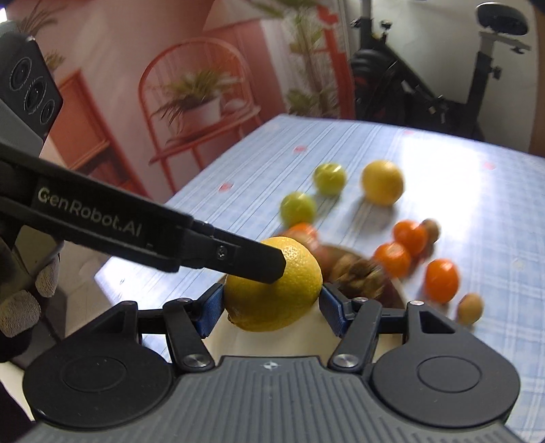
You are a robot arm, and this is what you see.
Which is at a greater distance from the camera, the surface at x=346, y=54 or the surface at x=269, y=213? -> surface at x=346, y=54
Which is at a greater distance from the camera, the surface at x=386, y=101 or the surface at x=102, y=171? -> surface at x=386, y=101
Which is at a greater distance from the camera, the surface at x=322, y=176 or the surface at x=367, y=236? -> surface at x=322, y=176
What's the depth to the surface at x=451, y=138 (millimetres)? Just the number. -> 388
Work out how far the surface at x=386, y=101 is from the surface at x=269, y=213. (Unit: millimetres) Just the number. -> 1038
